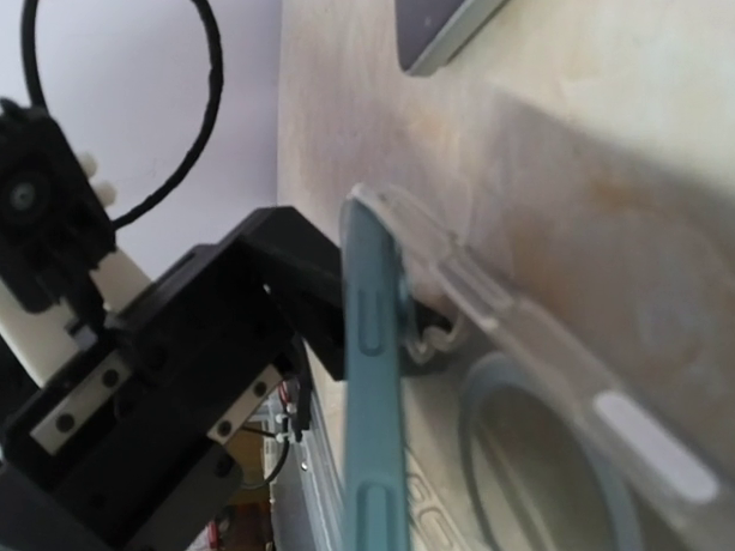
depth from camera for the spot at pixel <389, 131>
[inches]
9.1
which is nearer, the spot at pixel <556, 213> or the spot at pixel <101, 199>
spot at pixel <556, 213>
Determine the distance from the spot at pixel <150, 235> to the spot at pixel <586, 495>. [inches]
27.0
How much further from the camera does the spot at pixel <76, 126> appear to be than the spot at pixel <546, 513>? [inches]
19.9
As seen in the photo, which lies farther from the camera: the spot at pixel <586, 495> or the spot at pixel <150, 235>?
spot at pixel <150, 235>
